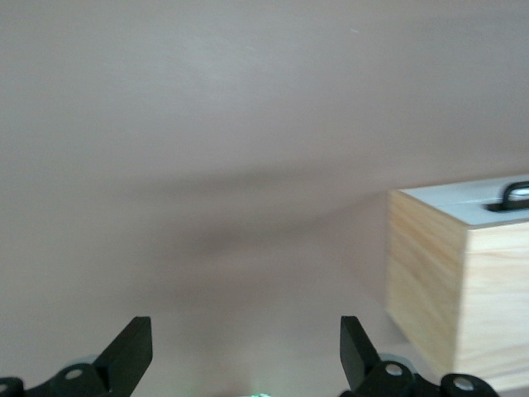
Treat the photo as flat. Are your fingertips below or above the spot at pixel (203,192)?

Below

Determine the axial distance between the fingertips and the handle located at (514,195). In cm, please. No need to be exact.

26 cm

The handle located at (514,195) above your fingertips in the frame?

Yes

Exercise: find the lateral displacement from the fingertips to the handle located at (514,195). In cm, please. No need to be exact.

Right: 34 cm

